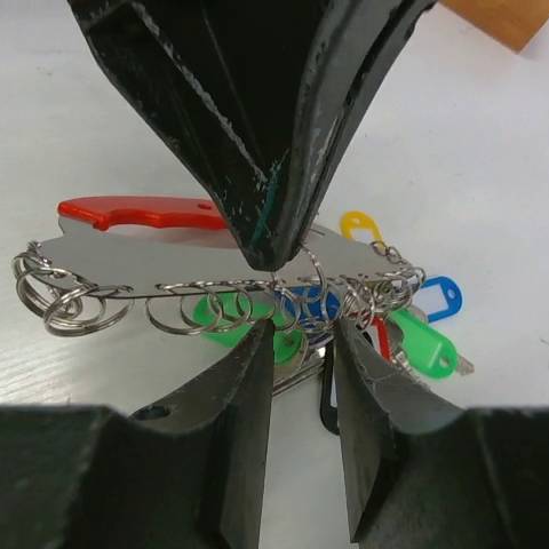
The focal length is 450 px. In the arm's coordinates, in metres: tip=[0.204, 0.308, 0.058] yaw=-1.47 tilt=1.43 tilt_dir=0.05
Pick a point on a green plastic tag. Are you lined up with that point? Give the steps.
Green plastic tag: at (430, 351)
Spot straight below the gripper: (262, 373)
Offset right in the picture: about 0.083 m
Offset up in the picture: about 0.019 m
Picture right, in the arm's axes = (cos(yaw), sin(yaw)) = (cos(-1.47), sin(-1.47)) = (0.101, -0.995)
Picture up, in the arm's axes = (-sin(yaw), cos(yaw)) = (0.995, 0.101)
Move = offset right * picture right + offset up * picture up = 0.083 * (0.101, -0.995) + 0.019 * (0.995, 0.101) = (0.027, -0.081) m
New position = tip + move = (0.204, 0.308) + (0.027, -0.081) = (0.231, 0.227) m
Distance to move = sqrt(0.027^2 + (-0.081)^2) = 0.085 m
Lined up (within 0.02 m)? 0.085 >= 0.02, so no
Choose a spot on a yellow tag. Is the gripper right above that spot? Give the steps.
Yellow tag: at (359, 228)
Spot straight below the gripper: (262, 373)
Offset right in the picture: about 0.050 m
Offset up in the picture: about 0.087 m
Picture right, in the arm's axes = (cos(yaw), sin(yaw)) = (cos(-1.47), sin(-1.47)) = (0.101, -0.995)
Picture up, in the arm's axes = (-sin(yaw), cos(yaw)) = (0.995, 0.101)
Move = offset right * picture right + offset up * picture up = 0.050 * (0.101, -0.995) + 0.087 * (0.995, 0.101) = (0.092, -0.041) m
New position = tip + move = (0.204, 0.308) + (0.092, -0.041) = (0.296, 0.267) m
Distance to move = sqrt(0.092^2 + (-0.041)^2) = 0.101 m
Lined up (within 0.02 m)? 0.101 >= 0.02, so no
